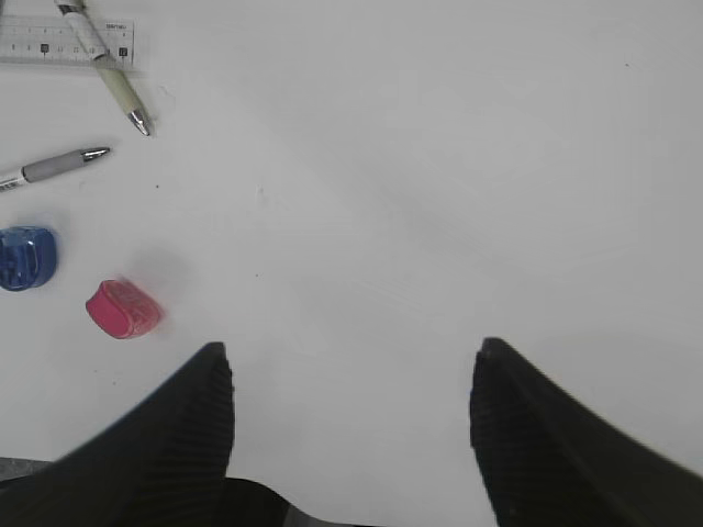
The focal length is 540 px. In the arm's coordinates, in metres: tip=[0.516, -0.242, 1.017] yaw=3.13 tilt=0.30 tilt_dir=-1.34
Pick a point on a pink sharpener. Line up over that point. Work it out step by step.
Pink sharpener: at (123, 309)
Going straight down, the gripper lands at: (367, 234)
Error right in the picture ≈ -0.145 m
Error up in the picture ≈ -0.042 m
Picture right, in the arm's axes = (cos(yaw), sin(yaw)) = (cos(3.13), sin(3.13)) = (-1.000, 0.012)
Picture up, in the arm's axes = (-sin(yaw), cos(yaw)) = (-0.012, -1.000)
Move = error right × picture right + error up × picture up = -0.145 × (-1.000, 0.012) + (-0.042) × (-0.012, -1.000) = (0.146, 0.040) m
Goal = tip + move = (0.516, -0.242) + (0.146, 0.040) = (0.662, -0.202) m
Distance to move = √(0.146² + 0.040²) = 0.151 m
Already lined up (within 0.02 m)? 0.151 ≥ 0.02, so no
